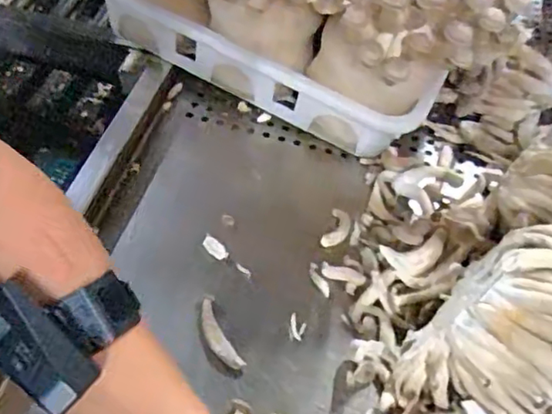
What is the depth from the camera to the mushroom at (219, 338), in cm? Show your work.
Edges: (201, 301), (240, 375)
Physical span across the view ≈ 7.7 cm
Apparent span = √((240 − 201)² + (375 − 301)²) = 84 px
Focal length ≈ 590 px
Distance = focal length × physical span / apparent span = 590 × 7.7 / 84 = 54.1 cm
